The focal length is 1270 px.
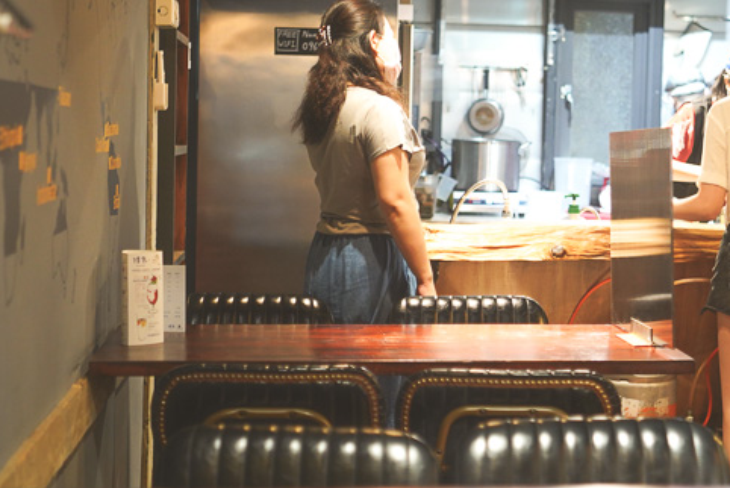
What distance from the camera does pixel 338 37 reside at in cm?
413

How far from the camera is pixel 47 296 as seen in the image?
8.92ft

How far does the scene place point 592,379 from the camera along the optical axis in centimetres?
287

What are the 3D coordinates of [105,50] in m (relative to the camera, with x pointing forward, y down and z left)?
(3.56, -0.53, 0.71)

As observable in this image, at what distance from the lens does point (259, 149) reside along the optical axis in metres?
5.85

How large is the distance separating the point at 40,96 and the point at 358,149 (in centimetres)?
162

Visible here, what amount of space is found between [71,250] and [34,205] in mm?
518

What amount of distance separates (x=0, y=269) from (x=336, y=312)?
6.81 feet

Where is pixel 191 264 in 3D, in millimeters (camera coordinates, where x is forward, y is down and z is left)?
(5999, 96, 801)

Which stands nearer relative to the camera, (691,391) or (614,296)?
(614,296)

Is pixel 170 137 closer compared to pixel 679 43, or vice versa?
pixel 170 137

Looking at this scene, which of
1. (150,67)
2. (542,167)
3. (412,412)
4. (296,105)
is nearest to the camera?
(412,412)

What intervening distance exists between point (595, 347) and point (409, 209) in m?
0.86

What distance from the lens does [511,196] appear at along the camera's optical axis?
22.7ft

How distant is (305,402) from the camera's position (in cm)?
283

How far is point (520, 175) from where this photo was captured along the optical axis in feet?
27.4

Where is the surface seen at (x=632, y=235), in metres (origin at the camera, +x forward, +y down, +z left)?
(3.51, -0.02, -0.75)

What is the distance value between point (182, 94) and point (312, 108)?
5.58 feet

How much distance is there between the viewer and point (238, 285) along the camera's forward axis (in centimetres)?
595

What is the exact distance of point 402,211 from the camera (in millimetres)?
4014

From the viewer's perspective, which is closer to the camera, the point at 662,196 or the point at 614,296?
the point at 662,196

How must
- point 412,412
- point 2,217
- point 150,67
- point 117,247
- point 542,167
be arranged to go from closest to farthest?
1. point 2,217
2. point 412,412
3. point 117,247
4. point 150,67
5. point 542,167

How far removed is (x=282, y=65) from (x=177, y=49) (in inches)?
21.9
